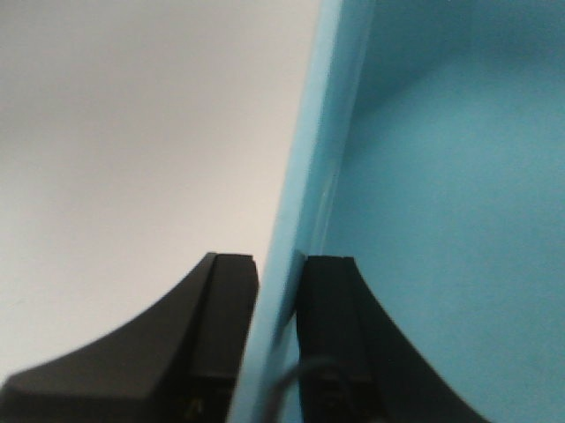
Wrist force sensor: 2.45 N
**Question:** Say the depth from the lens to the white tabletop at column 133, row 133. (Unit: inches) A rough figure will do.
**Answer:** I'd say 12 in.

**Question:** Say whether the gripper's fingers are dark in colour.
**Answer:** Yes, they're black.

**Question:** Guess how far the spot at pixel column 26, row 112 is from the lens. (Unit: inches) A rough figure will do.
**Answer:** Depth: 12 in.

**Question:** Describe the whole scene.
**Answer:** This is a blurry close-up in which two black gripper fingers pinch a light blue edge running up through the middle of the view. A plain, pale surface fills the left side, and a smooth teal-blue surface, seemingly part of the same blue object, fills the right. Nothing else can be clearly made out.

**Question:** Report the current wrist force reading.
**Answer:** The wrist force sensor reads 2.45 N.

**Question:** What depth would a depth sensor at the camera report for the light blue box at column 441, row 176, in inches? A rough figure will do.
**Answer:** Roughly 8 in.

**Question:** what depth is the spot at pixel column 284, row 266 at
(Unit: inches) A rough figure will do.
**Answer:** Looks like 4 in.

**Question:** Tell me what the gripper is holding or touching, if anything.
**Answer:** The gripper's fingers are closed around the thin edge of a blue object that looks like the wall of a container.

